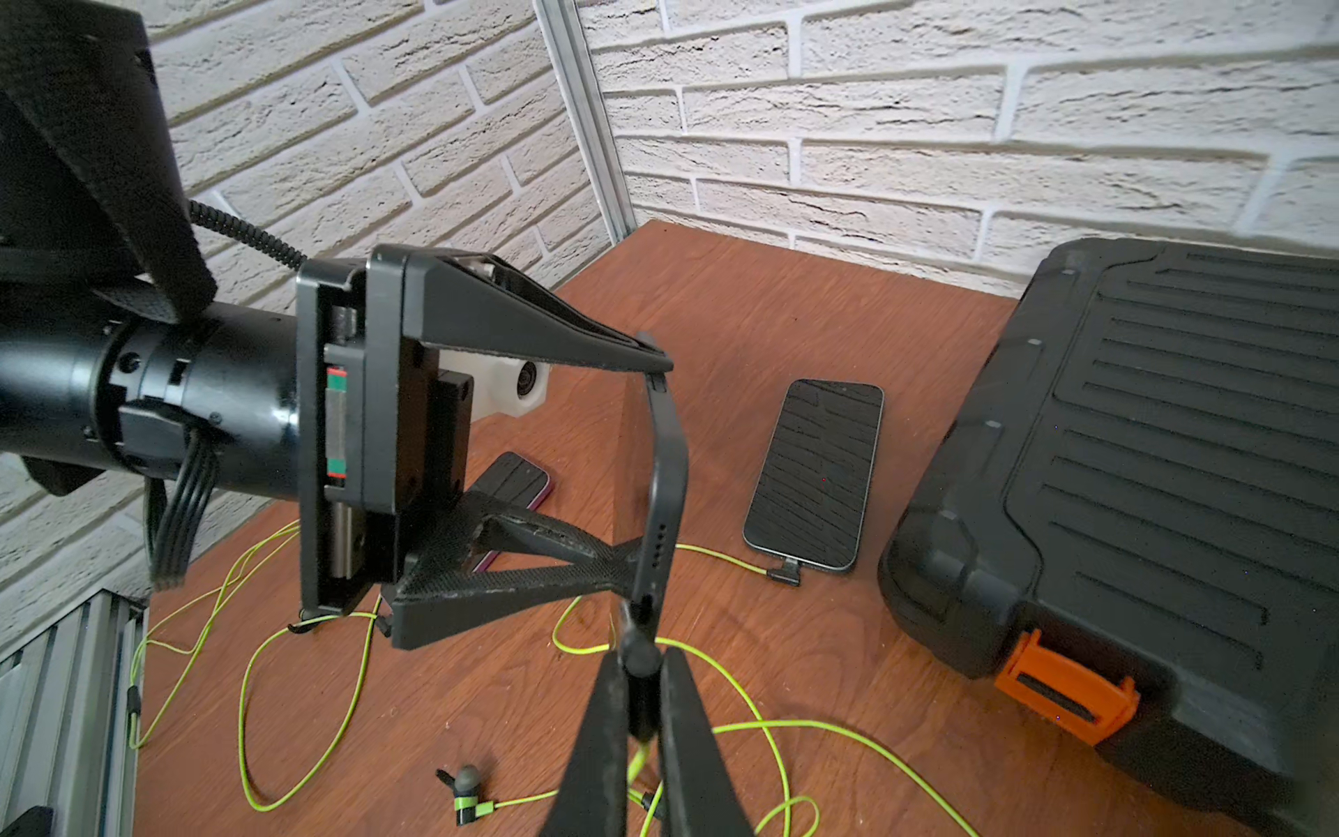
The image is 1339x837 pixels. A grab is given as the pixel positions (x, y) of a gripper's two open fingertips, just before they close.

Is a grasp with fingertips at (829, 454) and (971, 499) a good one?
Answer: No

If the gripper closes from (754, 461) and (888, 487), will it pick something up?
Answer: Yes

